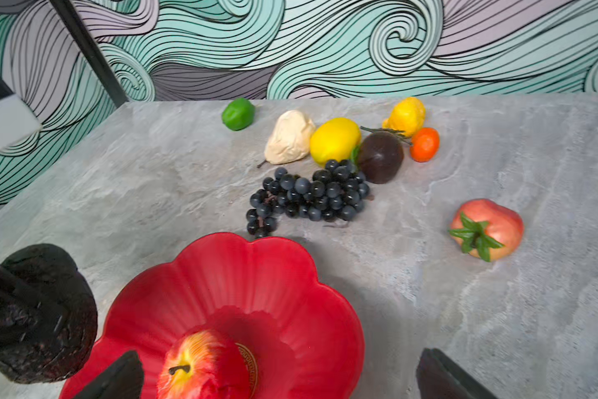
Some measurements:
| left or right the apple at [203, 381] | Left. |
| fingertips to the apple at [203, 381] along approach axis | 66 millimetres. |
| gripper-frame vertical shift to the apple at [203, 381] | 110 millimetres down. |
